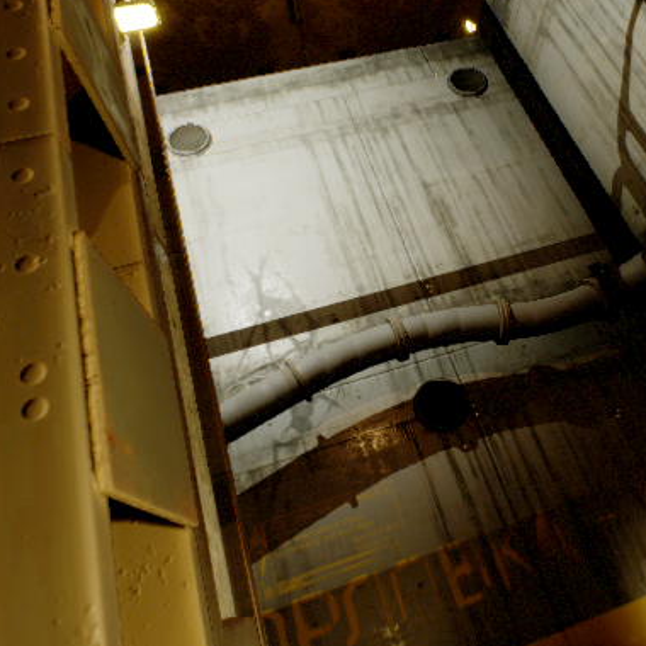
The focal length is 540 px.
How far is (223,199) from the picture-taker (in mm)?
10136

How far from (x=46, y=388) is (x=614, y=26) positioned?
9.52m

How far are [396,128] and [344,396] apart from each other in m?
5.61

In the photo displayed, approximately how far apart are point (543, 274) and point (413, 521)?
4.61 metres

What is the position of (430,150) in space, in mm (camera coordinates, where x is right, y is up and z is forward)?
(2125, 3310, 10307)

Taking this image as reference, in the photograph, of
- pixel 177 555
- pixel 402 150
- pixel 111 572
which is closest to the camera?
pixel 111 572

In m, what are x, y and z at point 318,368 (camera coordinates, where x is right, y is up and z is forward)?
(-0.01, -0.59, 7.16)

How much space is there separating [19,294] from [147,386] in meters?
0.29

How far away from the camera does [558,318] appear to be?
7.20 metres

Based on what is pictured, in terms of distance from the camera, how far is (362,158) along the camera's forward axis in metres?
10.3

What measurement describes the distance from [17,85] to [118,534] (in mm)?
921

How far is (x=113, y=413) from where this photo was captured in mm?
923

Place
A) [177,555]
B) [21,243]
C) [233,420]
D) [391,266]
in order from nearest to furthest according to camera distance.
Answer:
[21,243] < [177,555] < [233,420] < [391,266]

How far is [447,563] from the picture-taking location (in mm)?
7010

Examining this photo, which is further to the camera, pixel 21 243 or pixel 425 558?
pixel 425 558

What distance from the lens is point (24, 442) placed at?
2.74 feet

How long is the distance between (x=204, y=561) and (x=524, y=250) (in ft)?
29.1

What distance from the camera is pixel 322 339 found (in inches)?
342

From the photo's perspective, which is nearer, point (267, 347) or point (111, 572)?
point (111, 572)

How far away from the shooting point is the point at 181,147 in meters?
10.7

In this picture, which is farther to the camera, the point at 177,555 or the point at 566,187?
the point at 566,187

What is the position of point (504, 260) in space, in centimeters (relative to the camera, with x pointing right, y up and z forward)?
(316, 107, 905)

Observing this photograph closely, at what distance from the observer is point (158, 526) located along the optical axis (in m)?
1.19
